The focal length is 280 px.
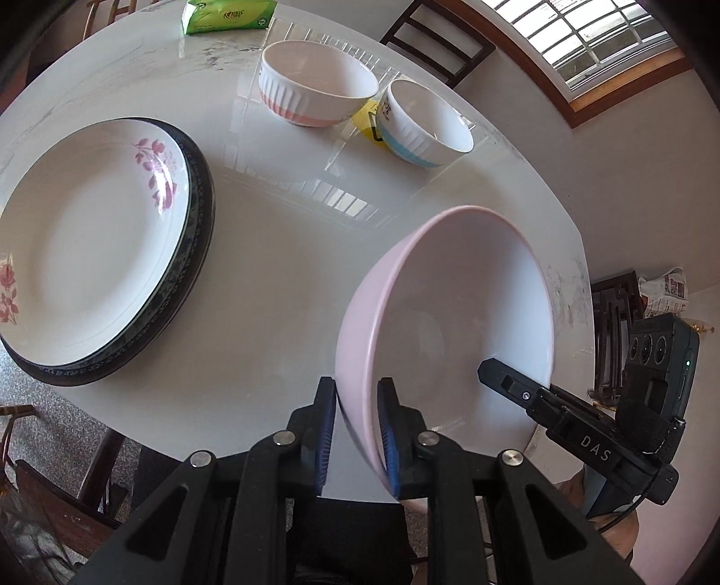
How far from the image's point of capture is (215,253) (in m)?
0.162

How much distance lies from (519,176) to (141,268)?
601mm

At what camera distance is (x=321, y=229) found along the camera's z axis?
0.202 meters

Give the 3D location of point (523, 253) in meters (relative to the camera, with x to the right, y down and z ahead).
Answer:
(0.111, -0.038, 0.156)

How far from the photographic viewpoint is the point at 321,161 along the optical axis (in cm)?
21.6

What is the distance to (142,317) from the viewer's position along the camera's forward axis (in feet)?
0.337

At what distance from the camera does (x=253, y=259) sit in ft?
0.572

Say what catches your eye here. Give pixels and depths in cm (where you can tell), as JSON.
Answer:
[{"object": "table", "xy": [279, 251], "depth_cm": 18.4}, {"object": "stacked plates", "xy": [94, 243]}, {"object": "pink bowl", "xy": [450, 324], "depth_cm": 17.4}]

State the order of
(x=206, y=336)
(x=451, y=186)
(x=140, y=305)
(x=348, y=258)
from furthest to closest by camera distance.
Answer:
1. (x=451, y=186)
2. (x=348, y=258)
3. (x=206, y=336)
4. (x=140, y=305)

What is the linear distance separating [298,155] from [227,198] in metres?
0.076

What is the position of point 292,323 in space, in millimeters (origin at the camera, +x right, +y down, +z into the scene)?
(-41, 8, 178)

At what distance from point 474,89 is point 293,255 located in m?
1.116

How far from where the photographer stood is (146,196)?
0.420 ft

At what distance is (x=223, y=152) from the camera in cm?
17.6

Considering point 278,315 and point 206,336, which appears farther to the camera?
point 278,315

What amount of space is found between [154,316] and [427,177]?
11.37 inches

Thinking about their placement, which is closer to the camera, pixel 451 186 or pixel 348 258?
pixel 348 258

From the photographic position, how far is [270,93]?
0.165 m
